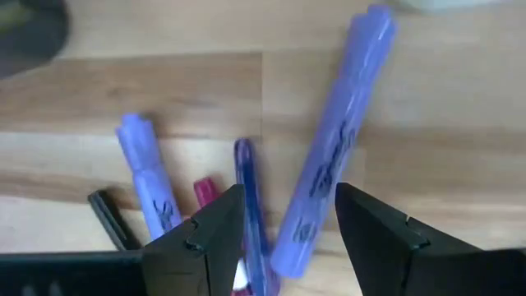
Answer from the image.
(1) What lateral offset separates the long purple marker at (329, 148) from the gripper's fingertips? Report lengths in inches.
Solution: Right by 0.6 inches.
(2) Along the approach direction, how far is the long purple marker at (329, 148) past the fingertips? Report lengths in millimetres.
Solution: 10 millimetres.
